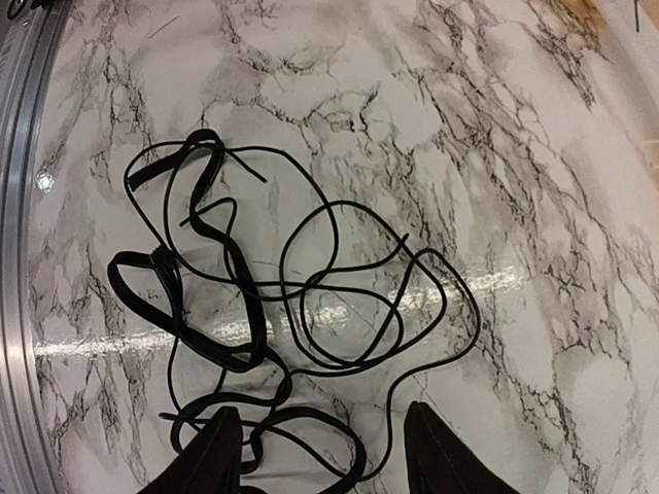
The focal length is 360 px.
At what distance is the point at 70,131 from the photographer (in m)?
0.205

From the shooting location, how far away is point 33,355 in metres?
0.179

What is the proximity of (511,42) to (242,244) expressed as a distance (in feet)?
0.659

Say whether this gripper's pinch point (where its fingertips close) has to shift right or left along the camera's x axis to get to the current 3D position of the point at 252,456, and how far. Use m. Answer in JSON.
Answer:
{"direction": "left", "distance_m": 0.035}

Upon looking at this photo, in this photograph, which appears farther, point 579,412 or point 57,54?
point 57,54

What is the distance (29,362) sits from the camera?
179 mm

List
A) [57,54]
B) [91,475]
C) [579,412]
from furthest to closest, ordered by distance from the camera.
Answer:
[57,54], [91,475], [579,412]

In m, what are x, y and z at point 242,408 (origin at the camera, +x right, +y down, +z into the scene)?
(-0.038, 0.079, 0.156)

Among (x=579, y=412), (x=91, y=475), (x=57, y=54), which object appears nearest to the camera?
(x=579, y=412)

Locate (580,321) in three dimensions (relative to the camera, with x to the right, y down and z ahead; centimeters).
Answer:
(13.1, 3.9, 14.4)

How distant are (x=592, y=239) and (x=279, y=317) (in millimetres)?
167

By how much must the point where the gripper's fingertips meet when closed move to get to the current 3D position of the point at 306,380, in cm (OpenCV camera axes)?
(-0.8, 1.1, 6.3)

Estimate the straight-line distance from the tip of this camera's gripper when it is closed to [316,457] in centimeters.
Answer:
7.4

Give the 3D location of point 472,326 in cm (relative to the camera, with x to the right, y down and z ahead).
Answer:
(7.0, 3.8, 15.1)

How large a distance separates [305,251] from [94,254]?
0.424 ft

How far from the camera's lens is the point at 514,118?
0.166 meters

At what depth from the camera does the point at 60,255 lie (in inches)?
7.35

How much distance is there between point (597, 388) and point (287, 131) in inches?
8.47

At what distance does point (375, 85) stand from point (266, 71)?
64mm

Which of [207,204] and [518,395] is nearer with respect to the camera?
[518,395]

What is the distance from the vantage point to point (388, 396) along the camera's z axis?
15.0 cm

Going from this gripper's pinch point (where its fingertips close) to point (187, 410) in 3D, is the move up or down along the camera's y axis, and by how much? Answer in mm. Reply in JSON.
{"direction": "down", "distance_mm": 18}

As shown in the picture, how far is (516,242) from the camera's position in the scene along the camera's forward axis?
0.155 meters

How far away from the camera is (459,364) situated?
14.9cm

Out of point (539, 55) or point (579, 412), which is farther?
point (539, 55)

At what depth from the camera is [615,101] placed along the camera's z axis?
0.160m

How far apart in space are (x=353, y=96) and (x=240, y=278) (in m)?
0.111
